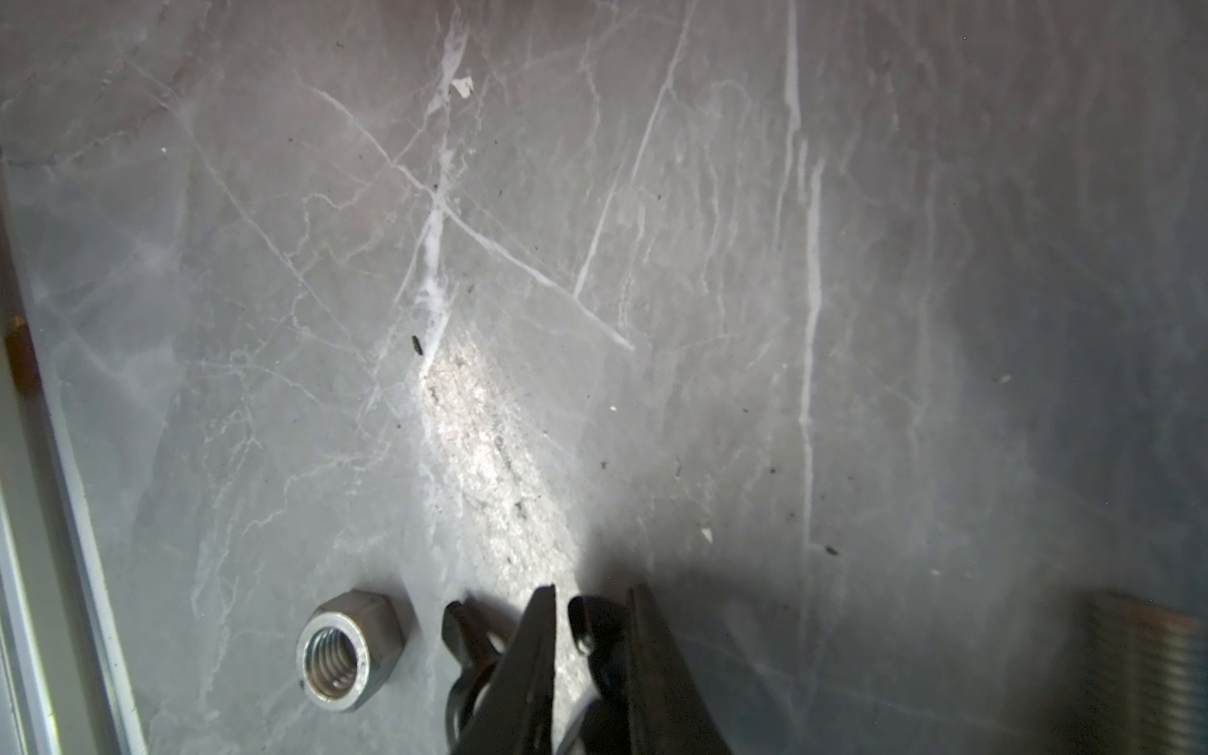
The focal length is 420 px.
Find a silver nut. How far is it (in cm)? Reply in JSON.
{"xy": [346, 662], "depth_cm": 12.1}
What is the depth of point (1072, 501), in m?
0.085
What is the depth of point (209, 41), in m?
0.157
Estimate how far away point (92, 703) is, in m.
0.164
